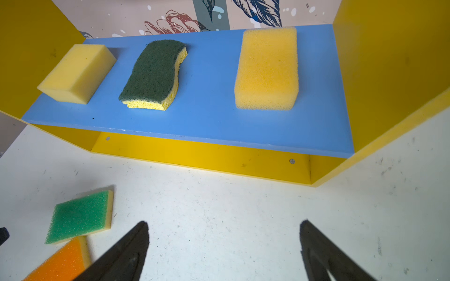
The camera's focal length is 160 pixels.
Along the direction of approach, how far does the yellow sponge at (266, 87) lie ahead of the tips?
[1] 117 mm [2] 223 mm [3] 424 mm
1
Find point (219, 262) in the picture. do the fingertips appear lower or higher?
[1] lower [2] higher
2
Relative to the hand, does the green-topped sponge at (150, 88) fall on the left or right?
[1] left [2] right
1
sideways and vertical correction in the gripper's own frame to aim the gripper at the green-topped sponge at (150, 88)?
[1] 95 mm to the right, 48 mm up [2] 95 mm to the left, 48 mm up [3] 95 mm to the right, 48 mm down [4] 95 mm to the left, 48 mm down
2
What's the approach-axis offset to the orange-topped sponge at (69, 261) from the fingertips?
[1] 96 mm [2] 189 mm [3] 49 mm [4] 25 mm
1
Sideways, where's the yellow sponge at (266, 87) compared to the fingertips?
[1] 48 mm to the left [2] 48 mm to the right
2
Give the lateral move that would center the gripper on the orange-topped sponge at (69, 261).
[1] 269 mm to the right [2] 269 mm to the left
2
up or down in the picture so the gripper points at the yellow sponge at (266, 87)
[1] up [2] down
1
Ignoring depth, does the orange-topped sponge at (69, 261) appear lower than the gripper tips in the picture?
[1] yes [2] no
1
